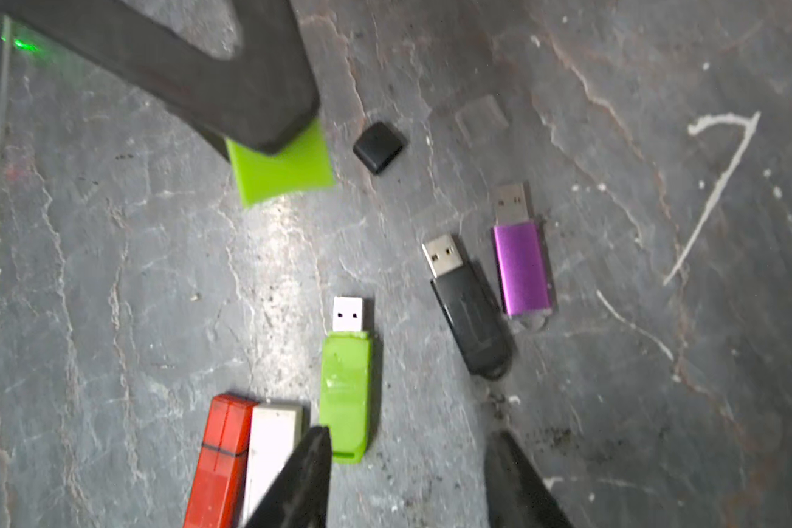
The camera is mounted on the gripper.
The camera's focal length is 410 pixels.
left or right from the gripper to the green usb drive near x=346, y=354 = Left.
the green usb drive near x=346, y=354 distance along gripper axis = 0.05m.
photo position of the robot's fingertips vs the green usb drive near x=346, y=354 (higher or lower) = Lower.
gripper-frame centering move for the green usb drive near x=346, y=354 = 0.03m left / 0.03m down.
